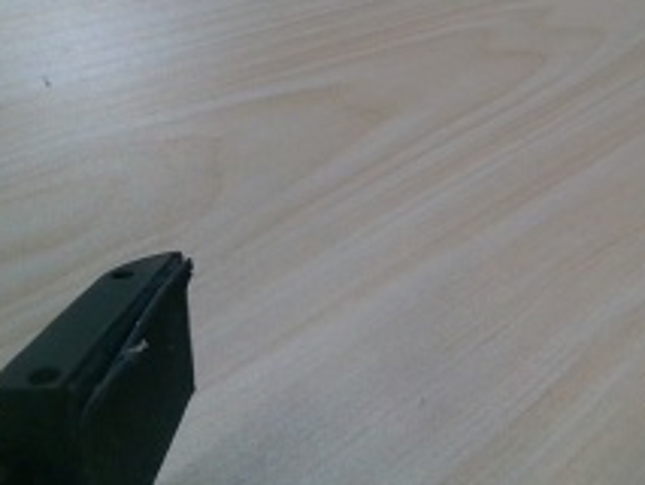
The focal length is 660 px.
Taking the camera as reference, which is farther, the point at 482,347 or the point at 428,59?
the point at 428,59

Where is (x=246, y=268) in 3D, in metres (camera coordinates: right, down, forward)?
(-0.019, 0.006, 0.165)

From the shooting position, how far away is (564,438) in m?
0.15

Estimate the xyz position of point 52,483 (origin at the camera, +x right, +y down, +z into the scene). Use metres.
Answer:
(-0.027, 0.024, 0.066)

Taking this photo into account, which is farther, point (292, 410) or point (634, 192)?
point (634, 192)

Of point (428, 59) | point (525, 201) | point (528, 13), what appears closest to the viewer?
point (525, 201)

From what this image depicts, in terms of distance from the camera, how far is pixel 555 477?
0.472 ft

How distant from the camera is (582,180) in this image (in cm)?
20.6

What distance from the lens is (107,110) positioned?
0.19 m

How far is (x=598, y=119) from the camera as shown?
229mm

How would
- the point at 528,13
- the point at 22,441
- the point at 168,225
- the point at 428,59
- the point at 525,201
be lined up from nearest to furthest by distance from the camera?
the point at 22,441 → the point at 168,225 → the point at 525,201 → the point at 428,59 → the point at 528,13

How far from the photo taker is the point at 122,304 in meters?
0.08

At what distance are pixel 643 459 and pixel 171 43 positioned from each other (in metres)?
0.18

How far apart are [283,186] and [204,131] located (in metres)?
0.03

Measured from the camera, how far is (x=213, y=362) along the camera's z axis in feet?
0.49

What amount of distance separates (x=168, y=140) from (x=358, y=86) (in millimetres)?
67

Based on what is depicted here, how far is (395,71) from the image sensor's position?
226 mm

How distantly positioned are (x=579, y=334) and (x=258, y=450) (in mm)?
89

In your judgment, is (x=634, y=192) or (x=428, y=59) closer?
(x=634, y=192)

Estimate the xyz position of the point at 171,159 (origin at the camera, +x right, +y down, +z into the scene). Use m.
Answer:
(-0.041, -0.023, 0.184)

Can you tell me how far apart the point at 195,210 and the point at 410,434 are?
0.258 ft

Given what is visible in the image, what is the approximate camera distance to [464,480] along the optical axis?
5.54 inches

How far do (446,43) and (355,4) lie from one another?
3.7cm
